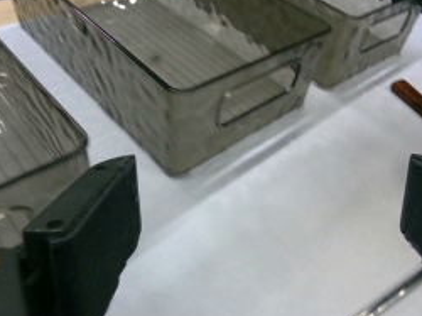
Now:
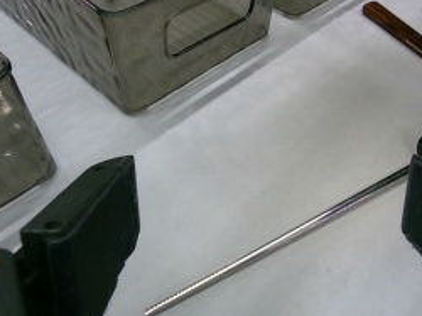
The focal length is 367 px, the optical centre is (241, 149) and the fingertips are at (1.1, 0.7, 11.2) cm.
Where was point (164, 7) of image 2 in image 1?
[223, 84]
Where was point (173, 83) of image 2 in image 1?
[215, 148]
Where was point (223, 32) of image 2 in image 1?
[268, 104]
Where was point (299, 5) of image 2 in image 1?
[333, 78]
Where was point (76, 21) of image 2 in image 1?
[137, 88]
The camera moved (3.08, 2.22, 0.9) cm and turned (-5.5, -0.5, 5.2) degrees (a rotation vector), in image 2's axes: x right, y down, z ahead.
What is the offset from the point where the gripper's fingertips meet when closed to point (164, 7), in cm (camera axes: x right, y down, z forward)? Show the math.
Match in image 1: (223, 84)
Lens distortion: small
Without the rotation = (223, 84) rotated by (5.5, 0.5, -5.2) degrees = (218, 49)
Parallax in x = 218 - 164 = 54 px
Pixels from centre = 218 - 241 = -23 px
Depth = (focal length * move right - pixels from centre * move ahead) / parallax = (367 * 3.08 - (-23) * 0.9) / 54 = (1130.36 - (-20.7)) / 54 = 1151.06 / 54 = 21.3 cm
Right of the camera = (x - centre x) * depth / focal length = (164 - 241) * 21.3 / 367 = -4.5 cm
Down from the camera = (y - centre y) * depth / focal length = (7 - 149) * 21.3 / 367 = -8.2 cm
Offset = (right, down, depth) - fingertips = (-4.5, -8.2, 21.3) - (1.1, 0.7, 11.2) = (-5.6, -8.9, 10.1) cm
If I closed now, would that point be between the fingertips? no
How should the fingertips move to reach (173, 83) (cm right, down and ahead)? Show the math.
Match in image 1: (215, 148)
Lens distortion: small
Without the rotation = (215, 148) rotated by (5.5, 0.5, -5.2) degrees = (217, 115)
Parallax in x = 217 - 173 = 44 px
Pixels from centre = 217 - 241 = -24 px
Depth = (focal length * move right - pixels from centre * move ahead) / parallax = (367 * 3.08 - (-24) * 0.9) / 44 = (1130.36 - (-21.6)) / 44 = 1151.96 / 44 = 26.2 cm
Right of the camera = (x - centre x) * depth / focal length = (173 - 241) * 26.2 / 367 = -4.9 cm
Down from the camera = (y - centre y) * depth / focal length = (83 - 149) * 26.2 / 367 = -4.7 cm
Offset = (right, down, depth) - fingertips = (-4.9, -4.7, 26.2) - (1.1, 0.7, 11.2) = (-6.0, -5.4, 15.0) cm
If I closed now, would that point be between the fingertips? no
